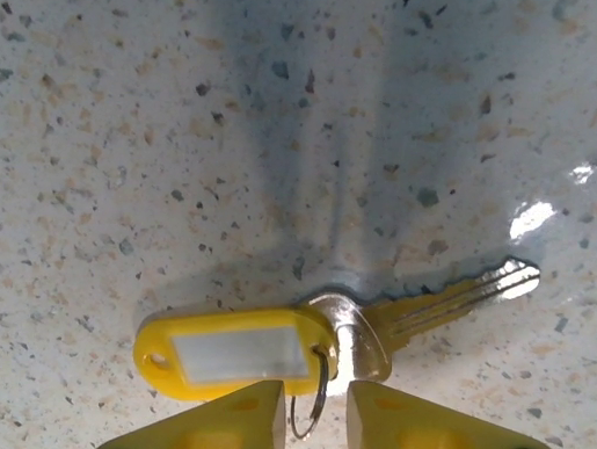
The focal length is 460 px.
Please report the distance between the lens and the spot at pixel (461,246).
Options: 84 mm | 121 mm
84 mm

Range to the spot at pixel (254,223)?
Options: 52 mm | 89 mm
89 mm

Need to know the nearer one: the spot at pixel (7,405) or the spot at pixel (95,237).
Options: the spot at pixel (95,237) | the spot at pixel (7,405)
the spot at pixel (95,237)

